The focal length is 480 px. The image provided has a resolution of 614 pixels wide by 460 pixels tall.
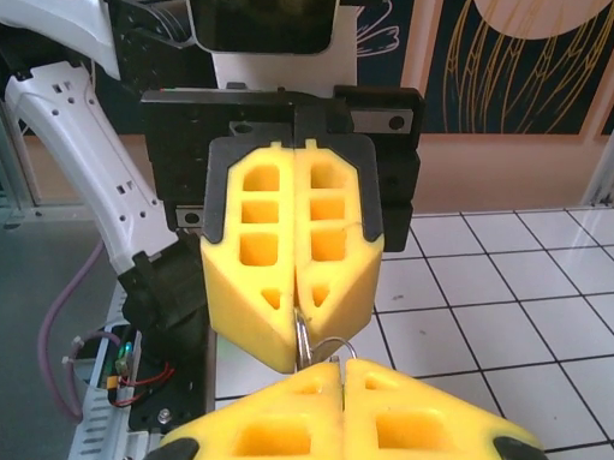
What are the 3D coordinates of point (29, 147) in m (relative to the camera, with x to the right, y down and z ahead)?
(-0.400, -0.120, 0.698)

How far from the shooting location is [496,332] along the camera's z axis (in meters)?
0.588

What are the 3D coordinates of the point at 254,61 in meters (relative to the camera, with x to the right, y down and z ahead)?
(-0.019, -0.060, 0.169)

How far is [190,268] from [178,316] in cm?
4.6

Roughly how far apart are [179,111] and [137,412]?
40.8 cm

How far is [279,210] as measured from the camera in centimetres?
13.6

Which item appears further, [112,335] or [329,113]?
[112,335]

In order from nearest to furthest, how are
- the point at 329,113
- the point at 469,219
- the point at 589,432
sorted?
the point at 329,113
the point at 589,432
the point at 469,219

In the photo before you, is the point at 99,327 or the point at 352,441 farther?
the point at 99,327

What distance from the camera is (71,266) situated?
25.62 inches

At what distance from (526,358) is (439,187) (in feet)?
1.196

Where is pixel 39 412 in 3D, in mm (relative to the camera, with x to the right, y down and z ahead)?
(-263, 179, 485)

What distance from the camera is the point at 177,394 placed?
0.499 m

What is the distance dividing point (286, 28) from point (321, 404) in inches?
4.11

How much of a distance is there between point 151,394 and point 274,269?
1.409 feet

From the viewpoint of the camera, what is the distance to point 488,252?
2.345ft

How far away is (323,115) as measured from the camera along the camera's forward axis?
0.156 meters

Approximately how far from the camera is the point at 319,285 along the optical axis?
0.125 meters

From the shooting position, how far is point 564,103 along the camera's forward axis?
0.781 meters

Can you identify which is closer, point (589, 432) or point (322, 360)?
point (322, 360)

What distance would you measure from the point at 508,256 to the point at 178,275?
0.498 m

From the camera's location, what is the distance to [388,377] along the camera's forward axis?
8.1 centimetres

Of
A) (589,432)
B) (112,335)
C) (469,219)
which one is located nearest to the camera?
(589,432)
